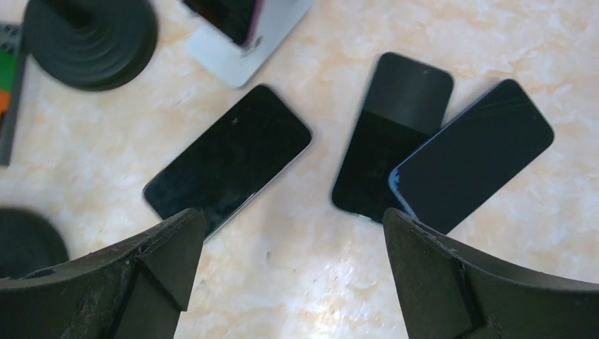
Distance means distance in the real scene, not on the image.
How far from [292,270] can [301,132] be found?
11.8 cm

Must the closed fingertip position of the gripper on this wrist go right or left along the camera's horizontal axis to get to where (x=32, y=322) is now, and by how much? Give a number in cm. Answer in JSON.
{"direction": "left", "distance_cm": 4.4}

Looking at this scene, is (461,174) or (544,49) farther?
(544,49)

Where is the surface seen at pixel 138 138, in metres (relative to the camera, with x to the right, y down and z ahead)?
(-0.144, -0.030, 0.270)

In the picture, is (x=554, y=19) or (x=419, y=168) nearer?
(x=419, y=168)

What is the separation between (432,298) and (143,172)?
25.1cm

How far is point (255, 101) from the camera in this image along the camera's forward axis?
265 millimetres

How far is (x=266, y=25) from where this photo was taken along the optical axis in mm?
278

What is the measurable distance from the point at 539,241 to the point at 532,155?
7.6 centimetres

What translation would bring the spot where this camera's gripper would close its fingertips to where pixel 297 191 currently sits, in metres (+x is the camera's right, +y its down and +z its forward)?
(0.002, -0.003, 0.118)

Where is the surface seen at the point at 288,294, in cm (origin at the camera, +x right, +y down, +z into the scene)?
(-1.0, 10.4, 25.9)

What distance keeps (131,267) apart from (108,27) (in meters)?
0.261

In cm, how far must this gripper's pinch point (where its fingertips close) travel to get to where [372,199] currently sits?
13.0

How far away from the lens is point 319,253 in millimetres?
263

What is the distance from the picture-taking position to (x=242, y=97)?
0.870 feet

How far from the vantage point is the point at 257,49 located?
27.0cm

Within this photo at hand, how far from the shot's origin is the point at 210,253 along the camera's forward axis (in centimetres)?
26.1

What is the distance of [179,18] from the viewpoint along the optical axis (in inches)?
11.04

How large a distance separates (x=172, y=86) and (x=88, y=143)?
0.293ft

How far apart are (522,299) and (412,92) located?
23.8 centimetres

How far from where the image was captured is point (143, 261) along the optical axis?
9.0cm

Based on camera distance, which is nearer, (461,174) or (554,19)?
(461,174)

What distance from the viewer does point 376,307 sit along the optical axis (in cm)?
25.9

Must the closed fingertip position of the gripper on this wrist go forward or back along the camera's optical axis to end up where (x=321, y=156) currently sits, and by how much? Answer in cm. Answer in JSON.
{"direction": "forward", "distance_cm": 12.1}

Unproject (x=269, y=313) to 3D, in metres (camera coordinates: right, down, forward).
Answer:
(-0.026, 0.120, 0.257)
